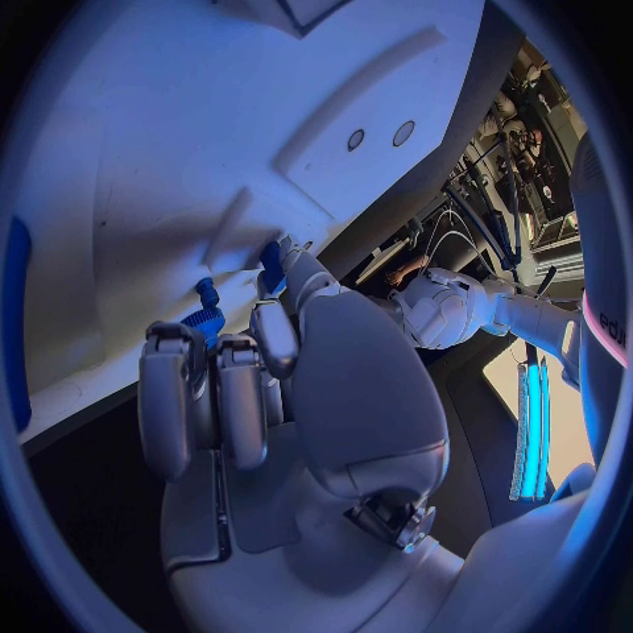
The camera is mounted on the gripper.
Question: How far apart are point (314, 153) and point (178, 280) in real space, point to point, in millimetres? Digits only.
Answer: 101

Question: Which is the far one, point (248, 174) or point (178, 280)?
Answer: point (178, 280)

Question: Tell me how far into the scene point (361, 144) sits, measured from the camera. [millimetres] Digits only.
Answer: 87

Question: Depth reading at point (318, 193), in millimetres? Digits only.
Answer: 108

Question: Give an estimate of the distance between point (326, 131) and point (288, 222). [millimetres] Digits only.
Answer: 60

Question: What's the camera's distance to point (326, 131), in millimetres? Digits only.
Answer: 67

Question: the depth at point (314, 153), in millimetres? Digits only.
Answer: 76

